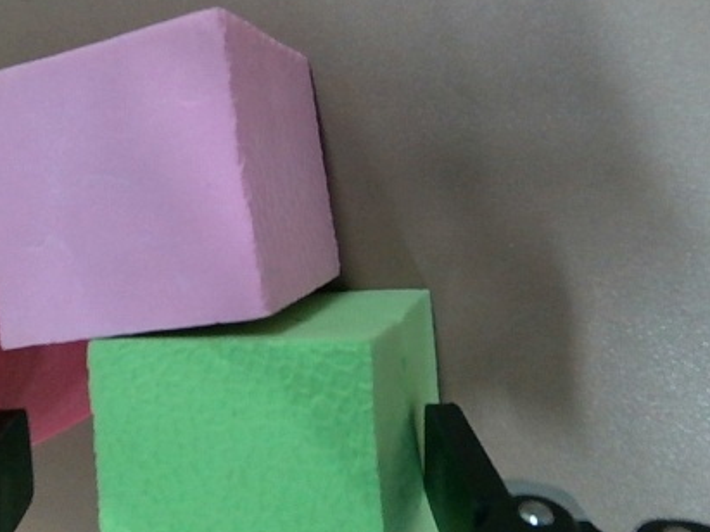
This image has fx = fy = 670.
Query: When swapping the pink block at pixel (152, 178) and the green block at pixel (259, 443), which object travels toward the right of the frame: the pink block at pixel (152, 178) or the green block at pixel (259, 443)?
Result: the pink block
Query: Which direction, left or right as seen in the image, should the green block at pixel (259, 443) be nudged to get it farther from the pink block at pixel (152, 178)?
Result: right
